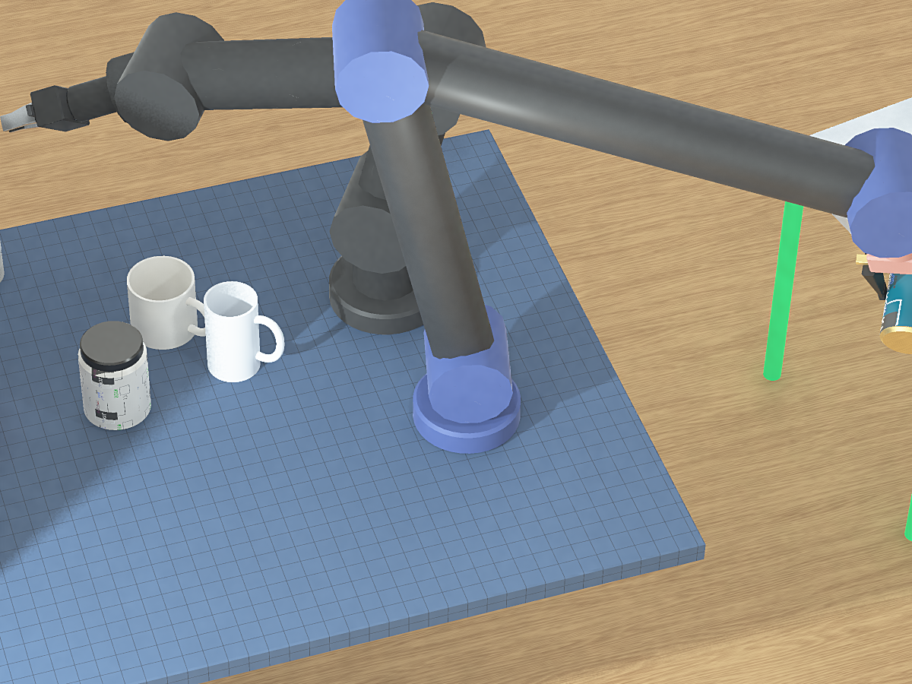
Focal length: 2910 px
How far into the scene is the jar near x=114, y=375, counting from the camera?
347 cm

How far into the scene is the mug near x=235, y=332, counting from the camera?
354 cm

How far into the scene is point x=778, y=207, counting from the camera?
484 cm

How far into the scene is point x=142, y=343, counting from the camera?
348 cm

